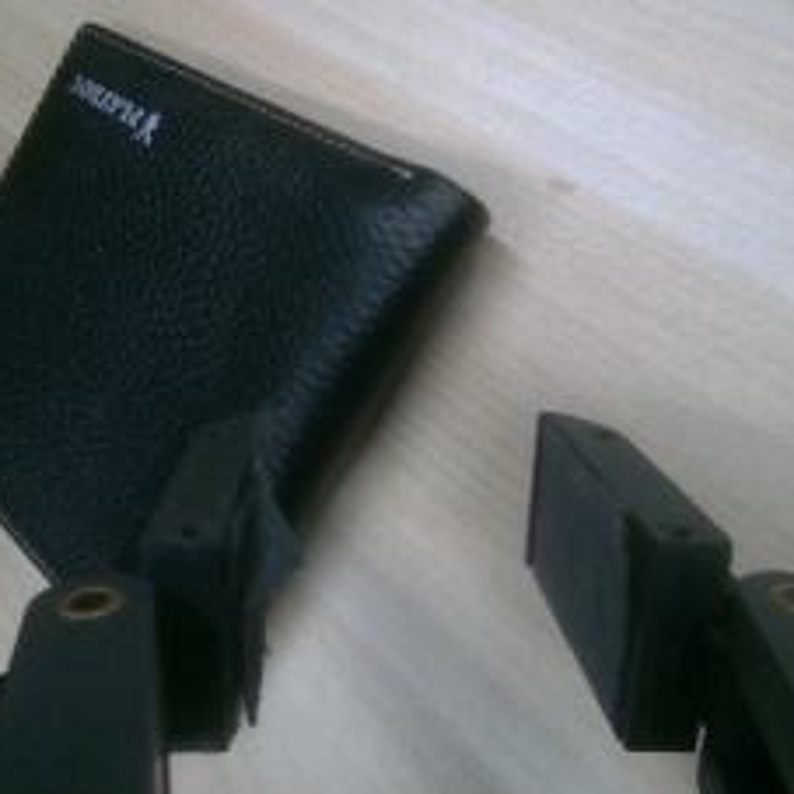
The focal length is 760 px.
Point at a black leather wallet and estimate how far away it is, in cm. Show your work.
Position in the image: (208, 257)
Endpoints: (43, 569), (288, 113)
Apparent span = sqrt((288 - 43)^2 + (569 - 113)^2) = 518 px
Actual span: about 10.1 cm
Depth = focal length * actual span / apparent span = 760 * 10.1 / 518 = 14.8 cm
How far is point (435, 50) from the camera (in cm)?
13.7
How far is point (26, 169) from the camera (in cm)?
17.3
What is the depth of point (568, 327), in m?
0.120
